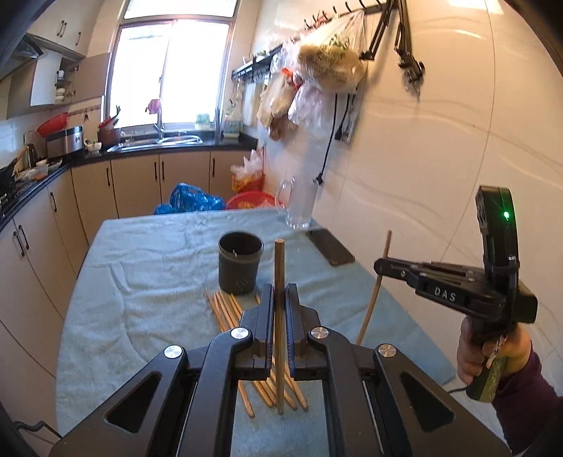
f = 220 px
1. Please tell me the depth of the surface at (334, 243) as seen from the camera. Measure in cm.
about 61.5 cm
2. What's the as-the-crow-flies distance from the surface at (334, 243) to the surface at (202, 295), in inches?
about 15.5 in
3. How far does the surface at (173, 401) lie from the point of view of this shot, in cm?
about 4.2 cm
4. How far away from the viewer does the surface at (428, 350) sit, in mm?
about 320 mm
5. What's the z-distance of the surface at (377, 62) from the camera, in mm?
about 493 mm
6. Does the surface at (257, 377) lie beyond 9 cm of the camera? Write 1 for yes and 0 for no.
0
